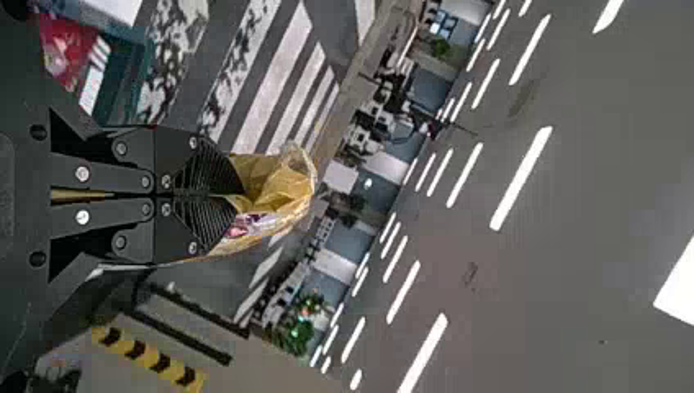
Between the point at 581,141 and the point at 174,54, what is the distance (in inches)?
127.80

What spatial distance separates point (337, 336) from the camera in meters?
10.90

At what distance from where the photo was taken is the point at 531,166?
3.84 meters

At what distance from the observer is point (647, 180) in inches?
85.18

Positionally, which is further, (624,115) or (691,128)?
(624,115)

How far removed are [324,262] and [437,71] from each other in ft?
28.77

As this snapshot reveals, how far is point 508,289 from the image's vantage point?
308.8 centimetres

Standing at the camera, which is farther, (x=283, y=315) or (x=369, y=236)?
(x=369, y=236)

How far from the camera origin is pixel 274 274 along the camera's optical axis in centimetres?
982.9

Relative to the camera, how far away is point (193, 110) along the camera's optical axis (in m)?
2.20

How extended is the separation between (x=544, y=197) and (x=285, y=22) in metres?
2.75

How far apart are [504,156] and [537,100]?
82.4 cm

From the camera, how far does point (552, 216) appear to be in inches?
117.22

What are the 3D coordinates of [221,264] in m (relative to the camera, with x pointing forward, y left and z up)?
(4.437, 1.571, -0.873)

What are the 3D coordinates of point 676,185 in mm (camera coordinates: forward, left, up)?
(1950, -1827, 50)

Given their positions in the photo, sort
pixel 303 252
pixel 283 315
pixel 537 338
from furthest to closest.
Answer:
pixel 303 252 → pixel 283 315 → pixel 537 338

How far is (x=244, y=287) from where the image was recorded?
6.55 metres

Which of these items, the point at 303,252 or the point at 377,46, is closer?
the point at 377,46

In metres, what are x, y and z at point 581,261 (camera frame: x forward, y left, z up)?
(2.373, -1.581, -0.448)

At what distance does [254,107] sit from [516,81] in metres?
4.85

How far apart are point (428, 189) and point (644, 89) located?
21.406 feet

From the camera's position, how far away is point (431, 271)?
18.045 feet

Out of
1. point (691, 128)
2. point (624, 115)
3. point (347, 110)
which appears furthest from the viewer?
point (347, 110)
